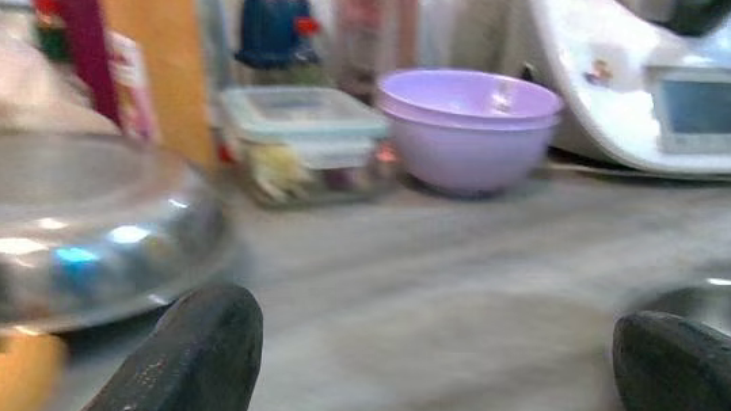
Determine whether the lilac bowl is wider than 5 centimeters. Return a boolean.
true
